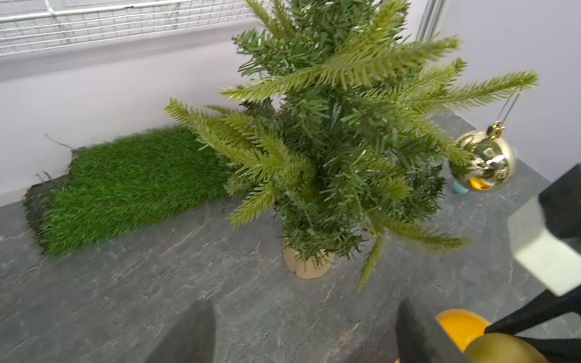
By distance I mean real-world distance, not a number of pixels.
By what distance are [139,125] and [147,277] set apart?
259mm

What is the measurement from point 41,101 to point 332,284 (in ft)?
1.631

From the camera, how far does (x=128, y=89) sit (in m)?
0.532

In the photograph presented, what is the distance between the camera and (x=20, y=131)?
0.490m

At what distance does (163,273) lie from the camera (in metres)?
0.467

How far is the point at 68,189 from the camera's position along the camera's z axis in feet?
1.551

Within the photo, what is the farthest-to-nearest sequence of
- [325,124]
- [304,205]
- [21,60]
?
[21,60], [325,124], [304,205]

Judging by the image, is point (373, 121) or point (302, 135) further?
point (302, 135)

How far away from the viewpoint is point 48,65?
453 mm

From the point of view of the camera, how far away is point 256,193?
0.289m

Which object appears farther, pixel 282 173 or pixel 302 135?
pixel 282 173

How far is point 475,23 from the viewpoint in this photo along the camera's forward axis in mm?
699

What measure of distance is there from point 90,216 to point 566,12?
86.5 cm

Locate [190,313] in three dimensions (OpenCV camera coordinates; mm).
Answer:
(-26, 32, 91)

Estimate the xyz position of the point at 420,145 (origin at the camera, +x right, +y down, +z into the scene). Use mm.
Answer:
(118, -32, 286)

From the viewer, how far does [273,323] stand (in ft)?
1.437

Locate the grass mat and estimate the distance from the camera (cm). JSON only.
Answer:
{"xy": [134, 186], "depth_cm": 49.8}

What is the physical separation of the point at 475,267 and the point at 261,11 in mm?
471
